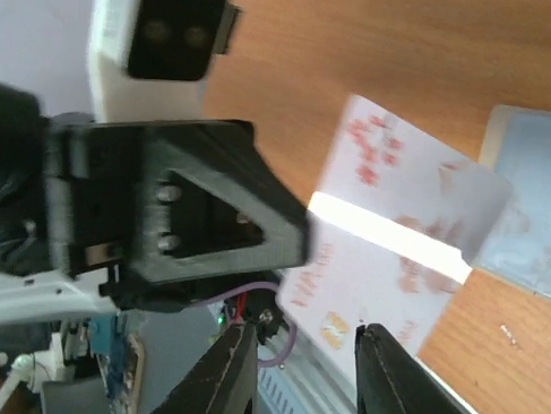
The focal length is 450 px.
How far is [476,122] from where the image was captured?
0.930ft

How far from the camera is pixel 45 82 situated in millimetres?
636

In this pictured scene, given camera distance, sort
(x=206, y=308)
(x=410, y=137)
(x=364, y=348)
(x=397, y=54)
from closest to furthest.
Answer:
(x=364, y=348) → (x=410, y=137) → (x=397, y=54) → (x=206, y=308)

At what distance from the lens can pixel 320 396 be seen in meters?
0.40

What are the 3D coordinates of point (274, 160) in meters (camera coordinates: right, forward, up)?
(-0.001, 0.490, 0.052)

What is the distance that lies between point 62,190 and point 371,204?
118 millimetres

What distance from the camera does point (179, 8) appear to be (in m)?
0.17

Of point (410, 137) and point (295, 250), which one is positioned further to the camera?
point (295, 250)

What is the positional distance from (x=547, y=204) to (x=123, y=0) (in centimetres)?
22.9

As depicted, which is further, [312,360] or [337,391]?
[312,360]

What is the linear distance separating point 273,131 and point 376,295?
37.9 cm

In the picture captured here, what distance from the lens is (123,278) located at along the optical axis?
417mm

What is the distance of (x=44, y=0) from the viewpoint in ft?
1.94

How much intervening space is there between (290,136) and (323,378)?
0.24 meters

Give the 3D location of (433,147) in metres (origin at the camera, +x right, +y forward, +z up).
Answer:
(0.041, 0.112, 0.015)

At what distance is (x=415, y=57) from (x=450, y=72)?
0.04 metres

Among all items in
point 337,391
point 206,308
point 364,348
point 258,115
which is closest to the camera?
point 364,348

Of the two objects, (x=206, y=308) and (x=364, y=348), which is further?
(x=206, y=308)

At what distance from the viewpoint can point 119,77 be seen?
0.580 feet

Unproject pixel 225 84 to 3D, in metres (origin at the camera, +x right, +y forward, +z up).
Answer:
(-0.067, 0.601, 0.166)

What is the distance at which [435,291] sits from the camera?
0.390 feet

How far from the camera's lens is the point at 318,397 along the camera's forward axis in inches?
15.88

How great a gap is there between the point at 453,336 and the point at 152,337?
59.6 centimetres
